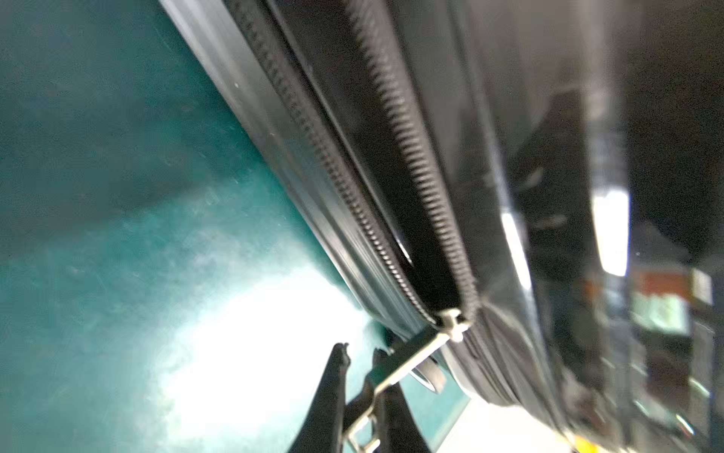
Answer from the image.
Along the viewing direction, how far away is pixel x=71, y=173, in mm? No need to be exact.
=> 114 mm
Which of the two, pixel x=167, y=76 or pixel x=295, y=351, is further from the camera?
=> pixel x=295, y=351
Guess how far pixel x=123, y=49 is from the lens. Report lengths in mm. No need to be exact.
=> 120 mm
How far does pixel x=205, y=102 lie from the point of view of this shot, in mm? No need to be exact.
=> 142 mm
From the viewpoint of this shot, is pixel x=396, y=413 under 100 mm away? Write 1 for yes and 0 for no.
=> 1
